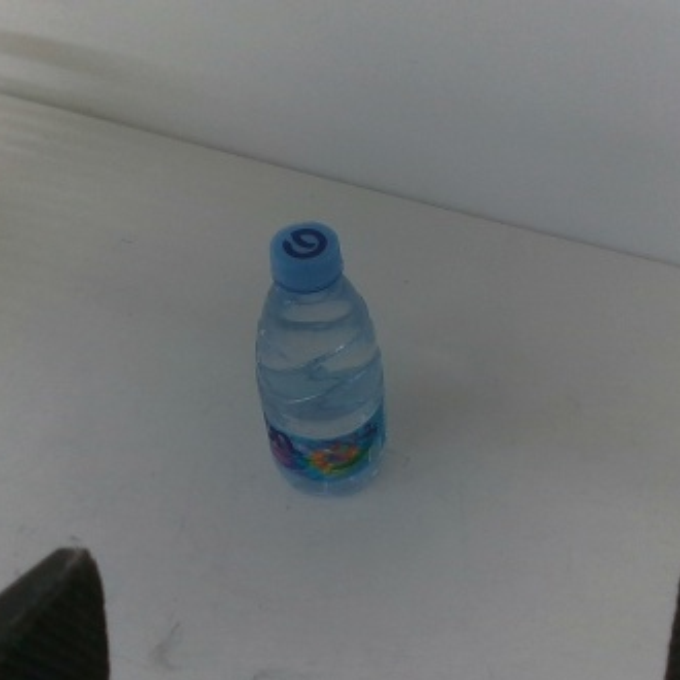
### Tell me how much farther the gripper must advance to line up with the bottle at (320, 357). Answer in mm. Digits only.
309

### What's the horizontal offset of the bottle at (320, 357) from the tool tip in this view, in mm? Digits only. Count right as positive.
-15

